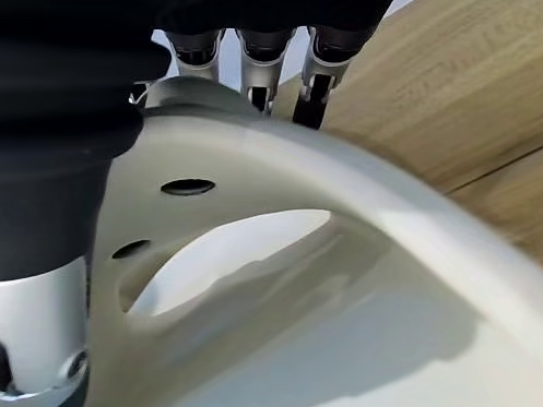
The camera is separated from the point at 87,176 by 59 mm.
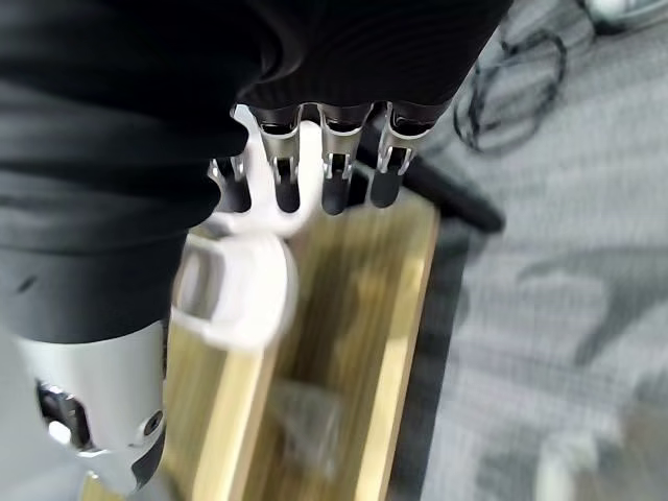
The camera is separated from the point at 139,469 by 81 mm.
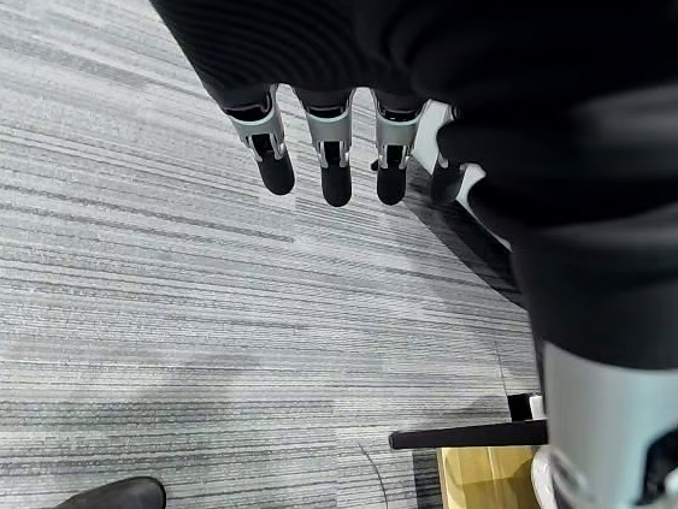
The camera is separated from the point at 301,78 by 88 mm.
